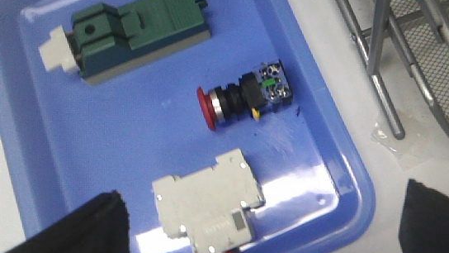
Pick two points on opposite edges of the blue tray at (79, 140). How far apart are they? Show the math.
Real span ≈ 25.9 cm
Edges: (12, 180), (308, 49)
Span in the image = √((308 - 12)² + (180 - 49)²) = 324 px
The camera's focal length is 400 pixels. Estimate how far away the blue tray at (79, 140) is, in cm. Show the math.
Distance from the camera = focal length × real span / span in the image = 400 × 25.9 / 324 = 32.0 cm
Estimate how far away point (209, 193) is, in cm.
30.0
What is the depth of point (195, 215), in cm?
29.7
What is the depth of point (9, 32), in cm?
37.0
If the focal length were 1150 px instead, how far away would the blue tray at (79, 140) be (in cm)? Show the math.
Distance from the camera = focal length × real span / span in the image = 1150 × 25.9 / 324 = 91.9 cm
